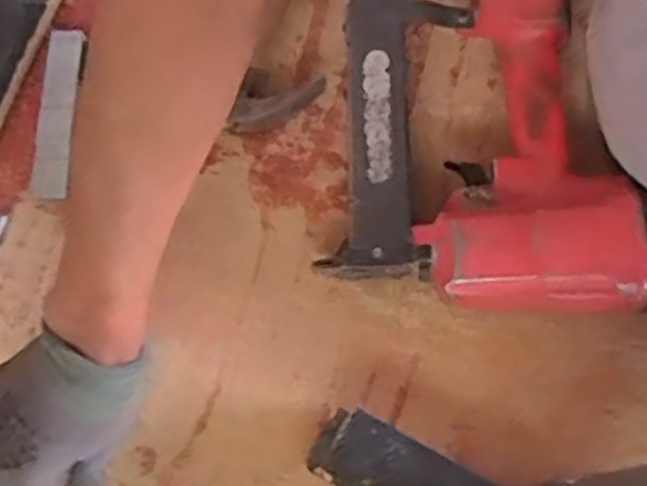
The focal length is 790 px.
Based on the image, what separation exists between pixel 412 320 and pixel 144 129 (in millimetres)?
278

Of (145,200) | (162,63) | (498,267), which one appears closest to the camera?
(162,63)

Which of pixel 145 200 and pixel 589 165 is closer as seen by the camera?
pixel 145 200

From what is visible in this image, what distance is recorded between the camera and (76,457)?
0.484 meters

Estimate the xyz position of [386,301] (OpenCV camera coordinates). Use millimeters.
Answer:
(47, 43, 591)

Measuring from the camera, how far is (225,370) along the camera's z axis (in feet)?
1.894

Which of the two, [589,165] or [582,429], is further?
[589,165]

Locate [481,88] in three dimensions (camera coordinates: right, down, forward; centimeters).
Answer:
(12.9, -12.7, 64.2)

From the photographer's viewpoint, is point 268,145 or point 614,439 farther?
point 268,145

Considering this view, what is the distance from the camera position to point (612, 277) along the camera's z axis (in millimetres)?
510

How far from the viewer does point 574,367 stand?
1.889 feet

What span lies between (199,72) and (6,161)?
0.311 meters

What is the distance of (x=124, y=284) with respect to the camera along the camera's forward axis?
0.440 meters

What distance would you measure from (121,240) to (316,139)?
9.63 inches

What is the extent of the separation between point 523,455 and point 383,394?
107mm

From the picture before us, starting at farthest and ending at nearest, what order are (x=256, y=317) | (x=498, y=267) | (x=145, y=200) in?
(x=256, y=317) > (x=498, y=267) > (x=145, y=200)

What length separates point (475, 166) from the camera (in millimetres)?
577

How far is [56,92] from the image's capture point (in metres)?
0.637

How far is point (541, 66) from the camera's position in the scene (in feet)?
1.917

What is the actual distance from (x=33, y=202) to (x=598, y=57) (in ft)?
1.404

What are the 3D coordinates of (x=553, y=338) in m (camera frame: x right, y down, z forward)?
(0.169, 0.071, 0.582)

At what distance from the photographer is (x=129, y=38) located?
35.1 centimetres

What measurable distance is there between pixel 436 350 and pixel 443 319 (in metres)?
0.024
